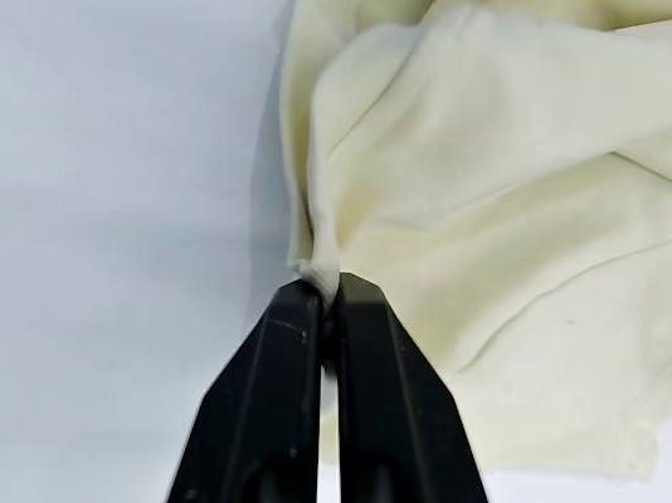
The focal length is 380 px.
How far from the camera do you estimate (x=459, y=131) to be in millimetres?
107

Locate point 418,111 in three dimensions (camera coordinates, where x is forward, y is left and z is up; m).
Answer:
(0.105, -0.022, 0.038)

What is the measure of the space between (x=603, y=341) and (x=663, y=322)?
3.0cm

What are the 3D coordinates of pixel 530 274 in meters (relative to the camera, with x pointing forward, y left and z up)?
(0.136, -0.069, -0.008)

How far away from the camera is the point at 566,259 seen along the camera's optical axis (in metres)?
0.139

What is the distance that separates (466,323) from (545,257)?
0.038 meters

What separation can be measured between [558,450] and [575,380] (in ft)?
0.104

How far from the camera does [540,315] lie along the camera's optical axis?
0.143 meters

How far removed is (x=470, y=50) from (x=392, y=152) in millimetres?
33

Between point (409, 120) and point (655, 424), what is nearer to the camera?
point (409, 120)

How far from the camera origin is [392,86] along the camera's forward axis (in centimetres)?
10.3

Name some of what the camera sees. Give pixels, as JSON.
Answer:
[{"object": "T-shirt", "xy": [496, 187]}]

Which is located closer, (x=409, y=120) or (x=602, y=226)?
(x=409, y=120)

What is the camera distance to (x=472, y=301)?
0.131 metres

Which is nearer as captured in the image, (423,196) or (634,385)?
(423,196)

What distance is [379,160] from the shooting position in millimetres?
105

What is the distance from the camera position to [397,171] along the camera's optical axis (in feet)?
0.347

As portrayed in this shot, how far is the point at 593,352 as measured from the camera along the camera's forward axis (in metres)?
0.154
